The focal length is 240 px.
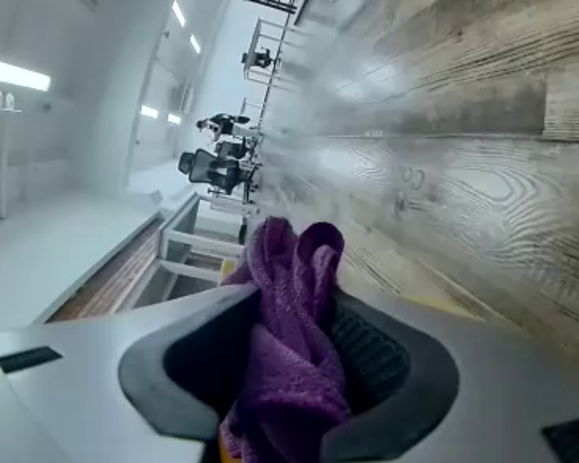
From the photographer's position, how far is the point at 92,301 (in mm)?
1644

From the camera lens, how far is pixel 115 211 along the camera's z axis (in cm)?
287.5

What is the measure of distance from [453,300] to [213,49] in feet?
17.838

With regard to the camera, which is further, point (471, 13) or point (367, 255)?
point (367, 255)

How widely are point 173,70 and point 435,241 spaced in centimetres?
528.1

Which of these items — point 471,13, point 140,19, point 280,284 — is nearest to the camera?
point 280,284

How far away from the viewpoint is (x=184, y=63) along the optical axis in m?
3.738

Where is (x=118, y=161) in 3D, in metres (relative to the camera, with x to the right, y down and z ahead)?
(-2.640, -0.936, 3.066)

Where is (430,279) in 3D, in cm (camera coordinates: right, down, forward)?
(21.3, 8.2, 34.2)

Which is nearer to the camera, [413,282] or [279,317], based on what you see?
[279,317]

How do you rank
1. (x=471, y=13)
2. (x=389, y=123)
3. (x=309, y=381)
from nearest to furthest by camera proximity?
(x=309, y=381), (x=471, y=13), (x=389, y=123)

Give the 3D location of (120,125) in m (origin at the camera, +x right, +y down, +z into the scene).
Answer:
(-2.571, -1.444, 2.847)

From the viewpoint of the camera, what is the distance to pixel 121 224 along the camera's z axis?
268.5cm

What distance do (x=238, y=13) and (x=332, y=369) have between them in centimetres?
573.0

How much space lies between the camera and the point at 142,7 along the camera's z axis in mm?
2131

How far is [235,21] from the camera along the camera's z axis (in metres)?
3.573

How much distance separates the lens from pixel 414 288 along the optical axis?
37.2 centimetres

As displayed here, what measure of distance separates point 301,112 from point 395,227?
1.243 m

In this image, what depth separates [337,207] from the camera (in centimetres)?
70.2

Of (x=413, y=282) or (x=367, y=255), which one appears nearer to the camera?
(x=413, y=282)

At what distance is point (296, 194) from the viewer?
1.197 metres

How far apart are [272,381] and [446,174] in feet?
1.214

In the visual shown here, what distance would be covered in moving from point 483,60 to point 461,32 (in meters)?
0.090
